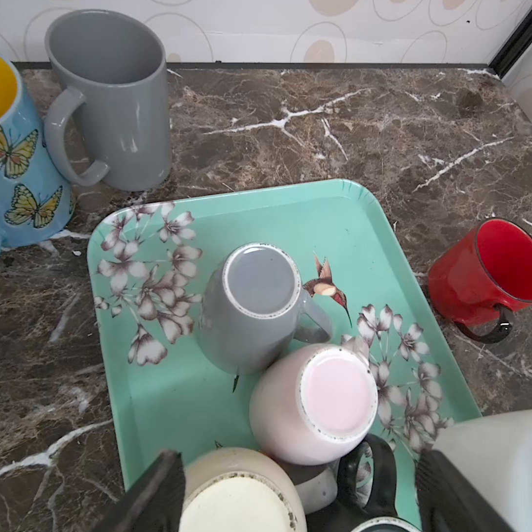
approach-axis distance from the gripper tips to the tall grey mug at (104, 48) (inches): 10.2
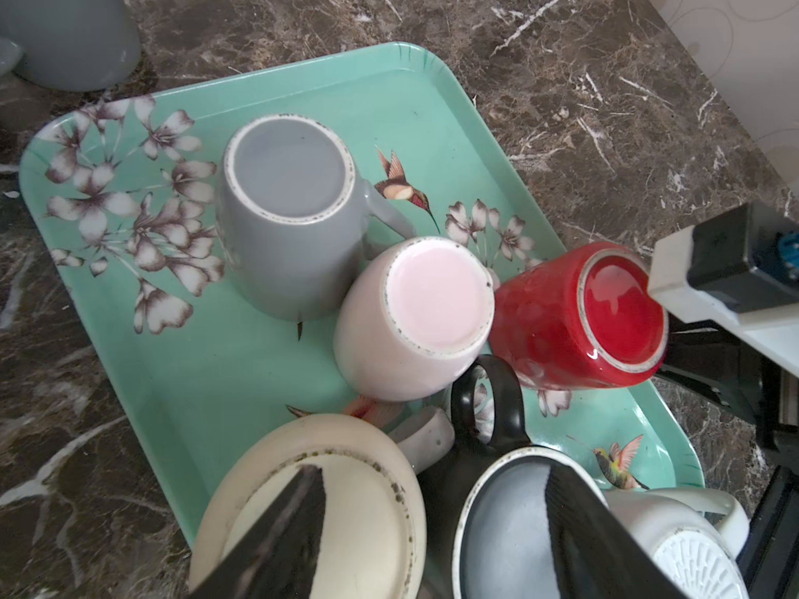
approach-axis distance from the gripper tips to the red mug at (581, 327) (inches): 3.8
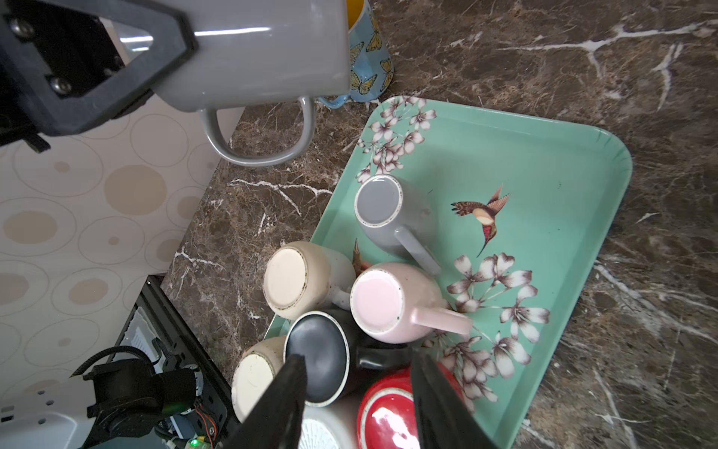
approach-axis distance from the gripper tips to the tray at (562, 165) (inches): 8.2
